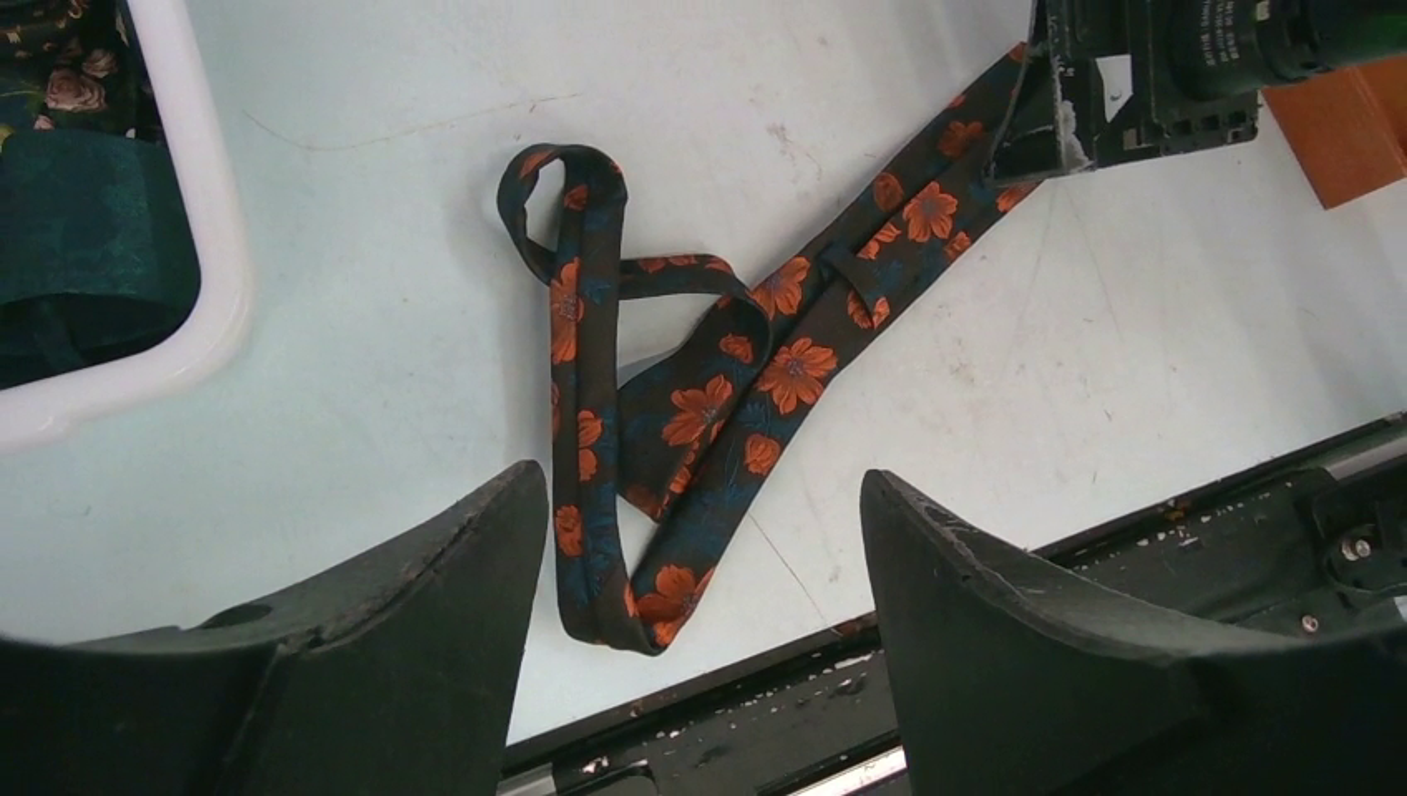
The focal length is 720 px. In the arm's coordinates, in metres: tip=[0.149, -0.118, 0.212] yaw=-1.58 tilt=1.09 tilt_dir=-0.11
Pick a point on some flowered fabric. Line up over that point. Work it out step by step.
Flowered fabric: pixel (671, 440)
Going straight down, the gripper lands at: (621, 517)
Error right in the picture ≈ 0.021 m
Error up in the picture ≈ 0.036 m
Picture right, in the arm's axes = (cos(yaw), sin(yaw)) = (cos(-1.58), sin(-1.58)) = (-0.009, -1.000)
Picture up, in the arm's axes = (-sin(yaw), cos(yaw)) = (1.000, -0.009)
Move = error right × picture right + error up × picture up = 0.021 × (-0.009, -1.000) + 0.036 × (1.000, -0.009) = (0.036, -0.021) m
New position = tip + move = (0.149, -0.118) + (0.036, -0.021) = (0.185, -0.139) m
Distance to move = √(0.036² + (-0.021)²) = 0.042 m
Already lined up (within 0.02 m)? 0.042 ≥ 0.02, so no
